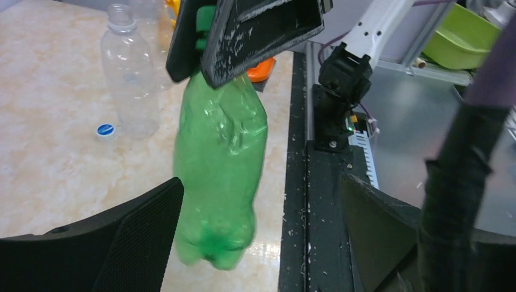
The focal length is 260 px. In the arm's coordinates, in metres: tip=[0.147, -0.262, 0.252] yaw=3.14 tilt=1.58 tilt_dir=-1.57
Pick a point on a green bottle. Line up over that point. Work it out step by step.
Green bottle: pixel (221, 140)
Where the gripper would land: (258, 195)
Gap right in the image ≈ -0.025 m
Gap up in the image ≈ 0.014 m
Image right, in the arm's axes = (cos(yaw), sin(yaw)) = (cos(3.14), sin(3.14)) = (-1.000, 0.002)
Image up, in the arm's axes = (-sin(yaw), cos(yaw)) = (-0.002, -1.000)
Move = gap right × image right + gap up × image up = -0.025 × (-1.000, 0.002) + 0.014 × (-0.002, -1.000) = (0.025, -0.014) m
New position = tip + move = (0.147, -0.262) + (0.025, -0.014) = (0.172, -0.276) m
Distance to move = √(0.025² + (-0.014)²) = 0.029 m
Lined up to begin with (within 0.02 m)? 0.029 ≥ 0.02, so no
